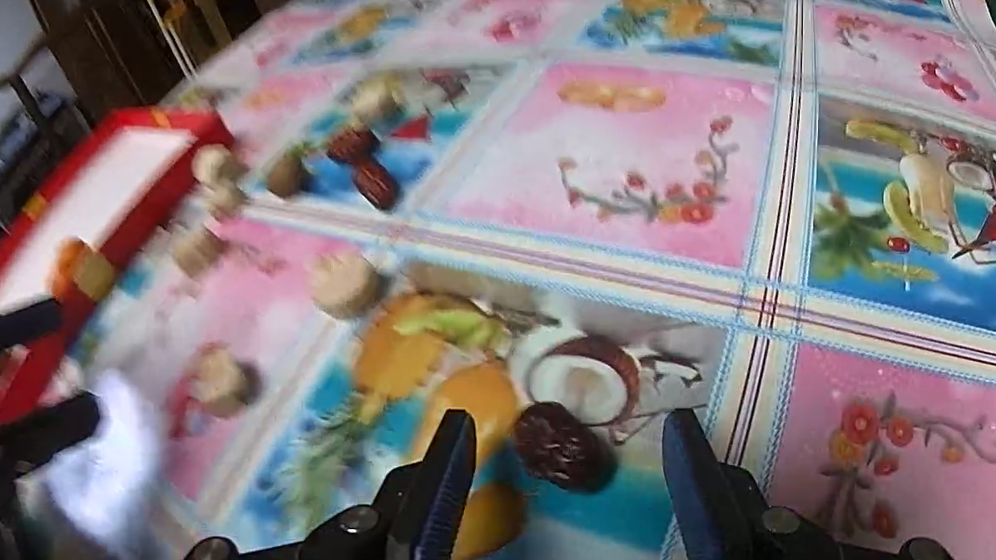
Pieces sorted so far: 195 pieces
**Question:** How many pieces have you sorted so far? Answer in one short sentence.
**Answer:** I have sorted 195 pieces so far.

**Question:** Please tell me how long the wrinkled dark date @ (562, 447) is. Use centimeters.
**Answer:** 2.9

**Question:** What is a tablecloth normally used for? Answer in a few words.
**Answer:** Covering and protecting a table

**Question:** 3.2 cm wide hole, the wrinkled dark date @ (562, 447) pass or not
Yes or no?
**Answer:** yes

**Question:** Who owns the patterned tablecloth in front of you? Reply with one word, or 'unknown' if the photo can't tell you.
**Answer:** Unknown

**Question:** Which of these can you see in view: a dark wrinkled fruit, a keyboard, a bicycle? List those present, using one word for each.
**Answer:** Fruit

